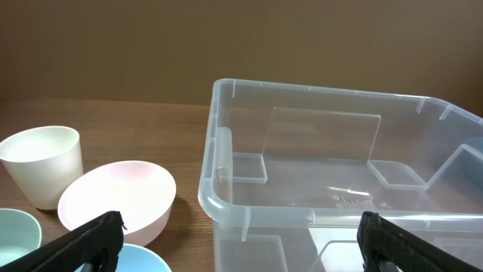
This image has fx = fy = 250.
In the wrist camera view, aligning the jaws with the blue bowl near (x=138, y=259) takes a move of 90 mm to the left and 120 mm down.
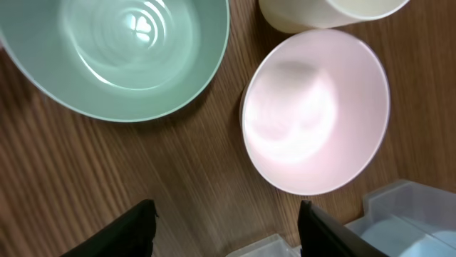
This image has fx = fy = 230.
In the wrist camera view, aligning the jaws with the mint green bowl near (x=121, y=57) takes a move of 78 mm to the left and 45 mm up.
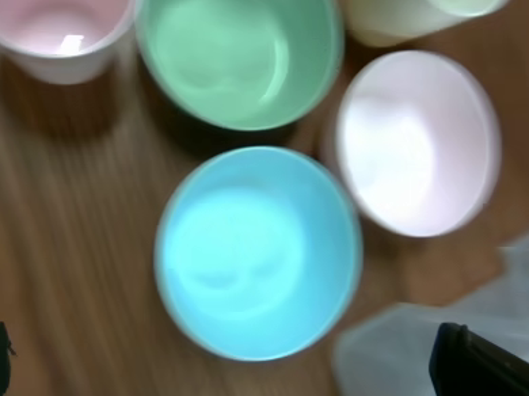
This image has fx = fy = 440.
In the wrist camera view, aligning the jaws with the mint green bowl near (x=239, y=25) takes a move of 11 mm to the right and 40 mm up.
